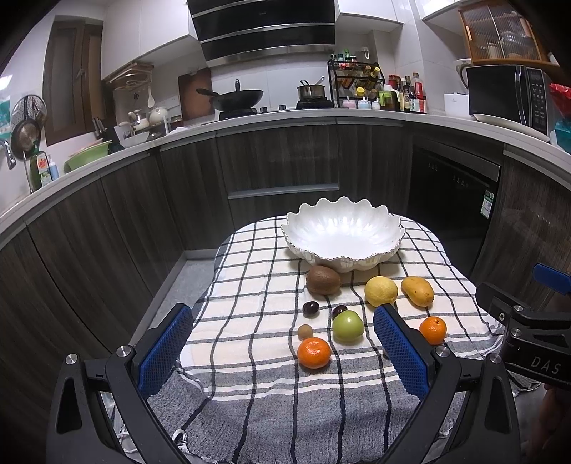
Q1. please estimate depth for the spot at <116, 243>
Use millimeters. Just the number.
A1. 739

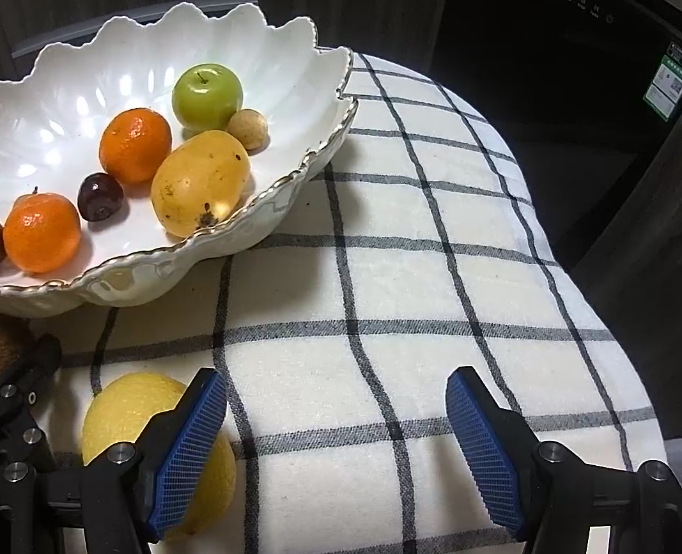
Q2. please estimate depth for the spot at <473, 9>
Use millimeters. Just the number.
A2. 601

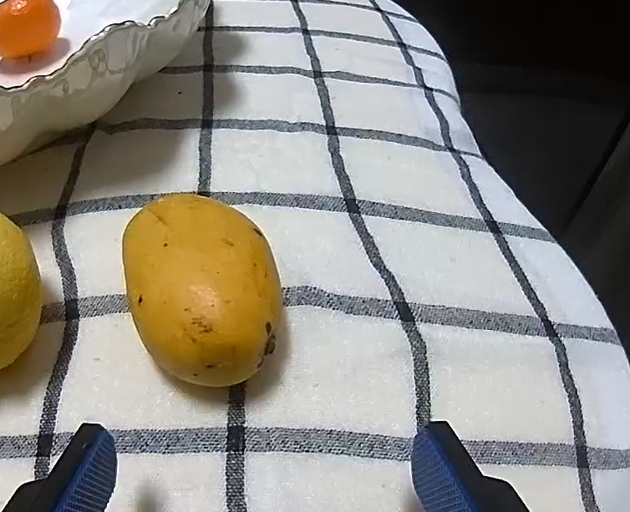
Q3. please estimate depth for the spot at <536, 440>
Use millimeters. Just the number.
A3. 158

